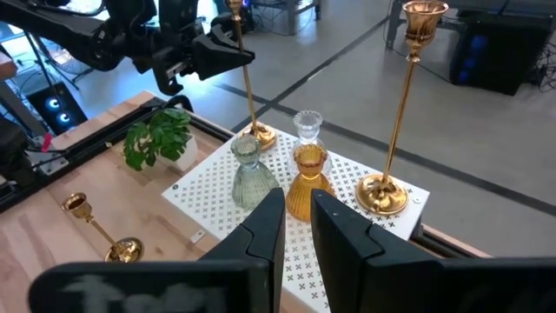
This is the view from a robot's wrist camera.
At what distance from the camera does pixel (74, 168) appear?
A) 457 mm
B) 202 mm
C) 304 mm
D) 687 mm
D) 687 mm
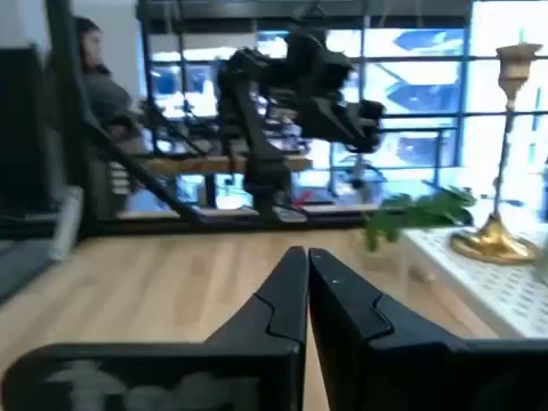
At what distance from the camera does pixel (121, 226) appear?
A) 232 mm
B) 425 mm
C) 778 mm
C) 778 mm
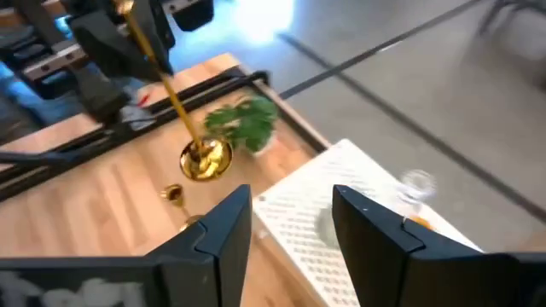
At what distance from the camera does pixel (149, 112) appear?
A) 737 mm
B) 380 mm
A) 737 mm
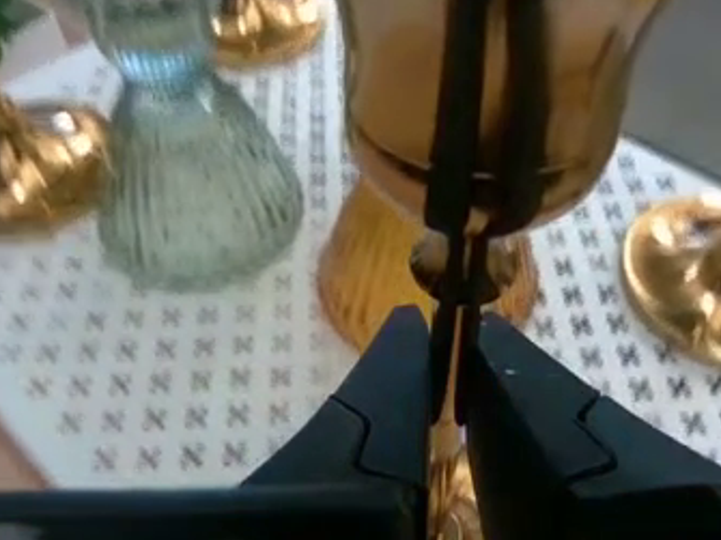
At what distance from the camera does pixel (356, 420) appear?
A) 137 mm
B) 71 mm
B) 71 mm
